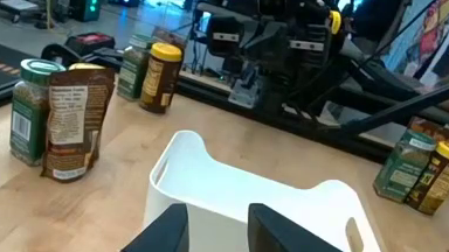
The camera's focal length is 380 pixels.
Should an alarm that triggers when the green lid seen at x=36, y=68 is left of the gripper in the camera view stay silent?
no
Suppose the gripper grabbed at its current spot and missed the green lid; from the camera's view, was the miss to the left or right of the green lid?
right
